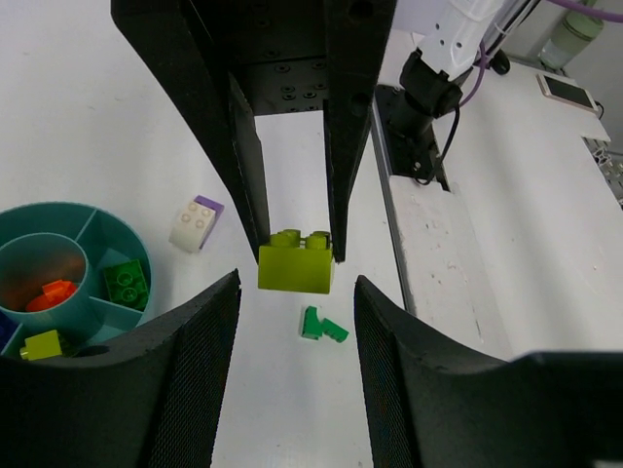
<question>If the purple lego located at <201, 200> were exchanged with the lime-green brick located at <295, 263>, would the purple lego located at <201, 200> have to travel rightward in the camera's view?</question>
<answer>Yes.</answer>
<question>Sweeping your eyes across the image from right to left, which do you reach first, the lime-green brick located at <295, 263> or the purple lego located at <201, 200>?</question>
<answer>The lime-green brick.</answer>
